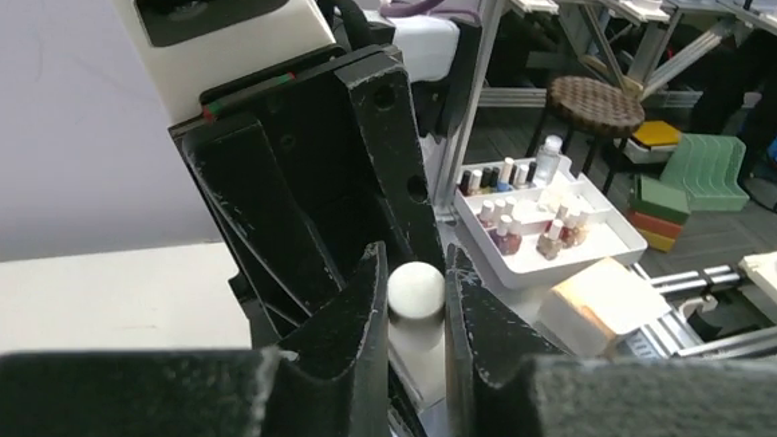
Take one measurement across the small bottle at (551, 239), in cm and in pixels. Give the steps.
Physical span ≈ 5.6 cm
Opposite edges: (541, 255), (562, 225)
Span in the image = sqrt((562 - 541)^2 + (255 - 225)^2) = 37 px
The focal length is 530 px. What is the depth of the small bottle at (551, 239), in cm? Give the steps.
Distance from the camera = focal length * physical span / span in the image = 530 * 5.6 / 37 = 80.2 cm
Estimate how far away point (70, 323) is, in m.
0.604
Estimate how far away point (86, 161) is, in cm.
70.4
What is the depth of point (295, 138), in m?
0.160
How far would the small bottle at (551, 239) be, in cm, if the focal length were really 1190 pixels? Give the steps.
Distance from the camera = focal length * physical span / span in the image = 1190 * 5.6 / 37 = 180.1 cm
